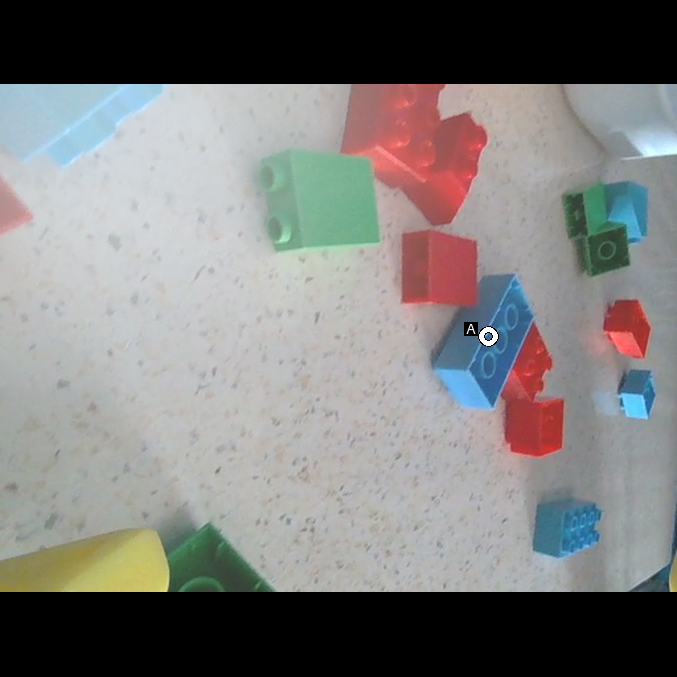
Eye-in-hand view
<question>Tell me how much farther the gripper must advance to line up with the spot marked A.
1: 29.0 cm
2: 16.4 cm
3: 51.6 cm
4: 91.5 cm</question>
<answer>2</answer>
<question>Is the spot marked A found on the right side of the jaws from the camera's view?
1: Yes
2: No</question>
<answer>1</answer>
